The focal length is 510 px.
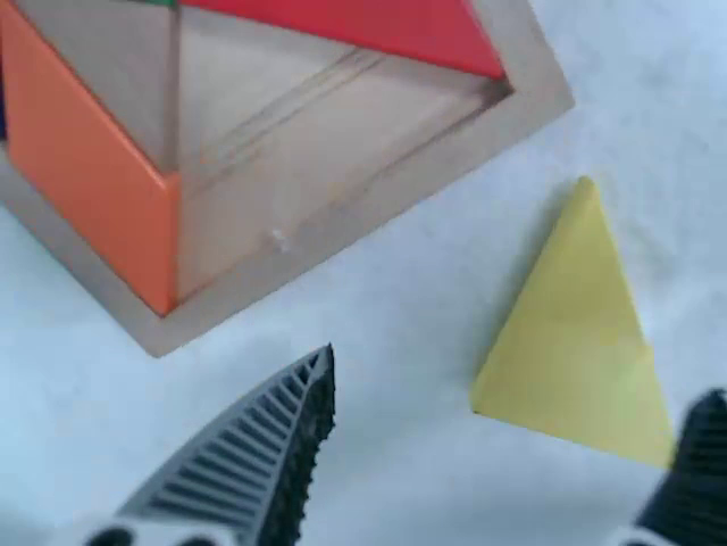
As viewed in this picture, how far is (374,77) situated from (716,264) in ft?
0.337

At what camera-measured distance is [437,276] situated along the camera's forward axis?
0.137m

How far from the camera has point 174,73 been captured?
0.373 ft

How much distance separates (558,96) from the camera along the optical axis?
0.118m

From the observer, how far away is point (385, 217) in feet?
0.424

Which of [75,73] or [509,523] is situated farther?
[509,523]

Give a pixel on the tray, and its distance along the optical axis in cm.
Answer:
(308, 149), 12.3 cm

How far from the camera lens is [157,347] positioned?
0.144 metres

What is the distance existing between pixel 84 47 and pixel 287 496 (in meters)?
0.101

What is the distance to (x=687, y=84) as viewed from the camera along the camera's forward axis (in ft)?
0.393

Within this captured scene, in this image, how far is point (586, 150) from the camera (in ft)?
0.411

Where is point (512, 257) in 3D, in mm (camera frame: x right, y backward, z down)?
(39, -135, -5)

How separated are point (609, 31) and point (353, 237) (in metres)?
0.075

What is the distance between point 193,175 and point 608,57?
0.100 metres

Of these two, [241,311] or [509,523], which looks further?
[509,523]

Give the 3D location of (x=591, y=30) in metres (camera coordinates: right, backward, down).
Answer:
(0.051, -0.115, -0.055)

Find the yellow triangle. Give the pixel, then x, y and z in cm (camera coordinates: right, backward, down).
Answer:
[574,330], at (5.8, -14.2, 1.5)

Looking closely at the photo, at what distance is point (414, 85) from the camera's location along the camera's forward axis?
118 mm

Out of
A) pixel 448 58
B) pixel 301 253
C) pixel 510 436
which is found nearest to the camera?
pixel 448 58
